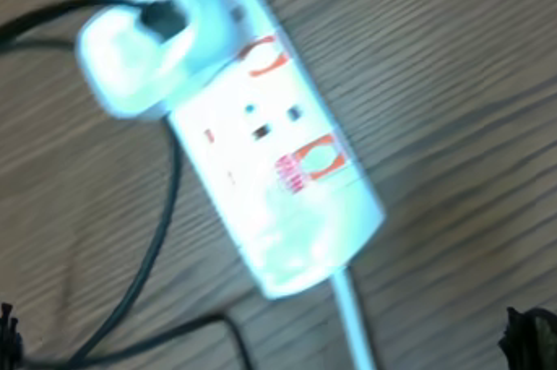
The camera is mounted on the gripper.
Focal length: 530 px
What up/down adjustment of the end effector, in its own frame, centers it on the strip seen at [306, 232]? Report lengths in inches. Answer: 2.7 inches down
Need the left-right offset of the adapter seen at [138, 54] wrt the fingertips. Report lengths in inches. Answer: 2.3 inches to the left
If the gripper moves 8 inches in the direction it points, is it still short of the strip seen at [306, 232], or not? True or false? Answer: false
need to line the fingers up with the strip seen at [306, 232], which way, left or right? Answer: right
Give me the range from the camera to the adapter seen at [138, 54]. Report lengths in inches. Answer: 8.9 inches
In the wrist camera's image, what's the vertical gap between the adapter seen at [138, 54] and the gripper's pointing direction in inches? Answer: 0.4 inches up
